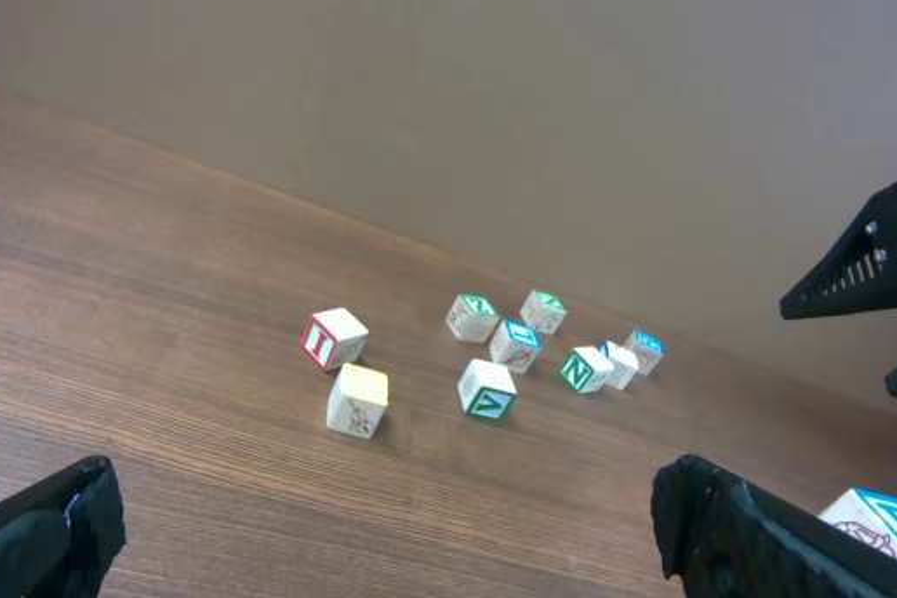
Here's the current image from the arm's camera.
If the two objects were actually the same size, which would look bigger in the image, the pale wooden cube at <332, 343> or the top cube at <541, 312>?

the pale wooden cube

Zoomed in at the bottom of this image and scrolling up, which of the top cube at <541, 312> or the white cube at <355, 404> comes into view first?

the white cube

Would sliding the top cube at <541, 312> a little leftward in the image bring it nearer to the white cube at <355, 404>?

yes

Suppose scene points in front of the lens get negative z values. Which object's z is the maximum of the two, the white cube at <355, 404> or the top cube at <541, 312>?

the white cube

